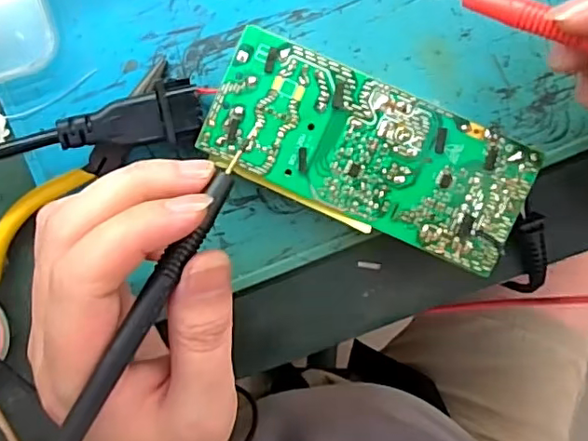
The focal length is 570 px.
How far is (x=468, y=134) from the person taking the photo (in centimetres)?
23.2

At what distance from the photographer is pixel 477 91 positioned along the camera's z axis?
25.2 centimetres

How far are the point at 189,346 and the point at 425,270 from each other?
124 mm

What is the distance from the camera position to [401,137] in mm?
233

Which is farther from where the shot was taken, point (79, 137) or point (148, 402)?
point (79, 137)

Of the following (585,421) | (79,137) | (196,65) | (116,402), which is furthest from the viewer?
(585,421)

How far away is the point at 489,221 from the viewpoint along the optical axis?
23.7cm

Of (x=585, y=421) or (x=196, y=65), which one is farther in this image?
(x=585, y=421)

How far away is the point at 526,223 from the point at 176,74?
0.168 metres

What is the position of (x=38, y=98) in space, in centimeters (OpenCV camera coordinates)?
(-11.9, -5.7, 25.4)

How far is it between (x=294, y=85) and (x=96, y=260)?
10.9 cm

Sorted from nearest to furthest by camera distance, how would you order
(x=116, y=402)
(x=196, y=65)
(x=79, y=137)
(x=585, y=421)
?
(x=116, y=402) < (x=79, y=137) < (x=196, y=65) < (x=585, y=421)

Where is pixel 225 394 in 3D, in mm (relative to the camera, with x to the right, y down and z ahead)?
(-24, 59, 203)

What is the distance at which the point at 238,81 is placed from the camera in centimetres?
23.0

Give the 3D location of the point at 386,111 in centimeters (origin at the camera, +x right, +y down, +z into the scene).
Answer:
(3.8, -4.6, 23.1)

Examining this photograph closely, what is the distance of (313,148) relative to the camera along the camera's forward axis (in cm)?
23.5

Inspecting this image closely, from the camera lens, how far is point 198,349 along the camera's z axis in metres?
0.190

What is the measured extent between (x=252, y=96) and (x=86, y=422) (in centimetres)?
13.3

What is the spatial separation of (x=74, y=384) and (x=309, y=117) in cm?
13.1

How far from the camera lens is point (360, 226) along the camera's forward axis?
0.786 ft

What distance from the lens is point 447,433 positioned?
1.366ft

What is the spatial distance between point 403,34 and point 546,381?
1.311 ft
